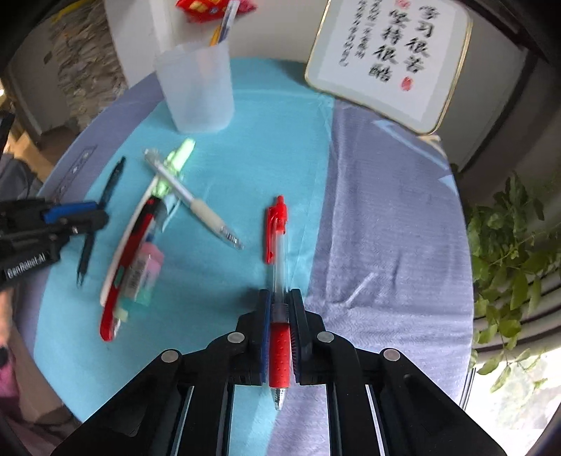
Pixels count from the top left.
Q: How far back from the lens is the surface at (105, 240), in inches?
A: 5.7 in
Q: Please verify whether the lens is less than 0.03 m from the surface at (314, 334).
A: Nope
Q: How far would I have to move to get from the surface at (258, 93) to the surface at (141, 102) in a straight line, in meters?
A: 0.204 m
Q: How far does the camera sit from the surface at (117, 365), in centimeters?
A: 10.2 cm
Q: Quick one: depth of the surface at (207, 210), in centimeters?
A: 14.6 cm
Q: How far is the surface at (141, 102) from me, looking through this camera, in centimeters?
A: 25.2 cm
